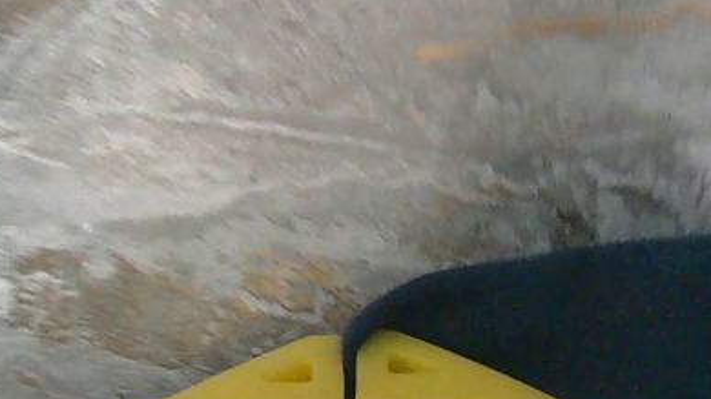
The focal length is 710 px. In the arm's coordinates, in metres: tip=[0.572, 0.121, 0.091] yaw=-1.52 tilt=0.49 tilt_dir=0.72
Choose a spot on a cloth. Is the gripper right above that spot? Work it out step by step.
Cloth: pixel (675, 339)
Going straight down, the gripper lands at: (443, 238)
Offset right in the image ≈ 0.047 m
Offset up in the image ≈ -0.018 m
Image right, in the arm's axes = (cos(yaw), sin(yaw)) = (cos(-1.52), sin(-1.52)) = (0.051, -0.999)
Image up, in the arm's axes = (-sin(yaw), cos(yaw)) = (0.999, 0.051)
Move = offset right * image right + offset up * image up = 0.047 * (0.051, -0.999) + (-0.018) * (0.999, 0.051) = (-0.016, -0.048) m
Goal = tip + move = (0.572, 0.121) + (-0.016, -0.048) = (0.556, 0.073) m
Length of the move = sqrt((-0.016)^2 + (-0.048)^2) = 0.051 m
Lined up (within 0.02 m)? 0.051 >= 0.02, so no
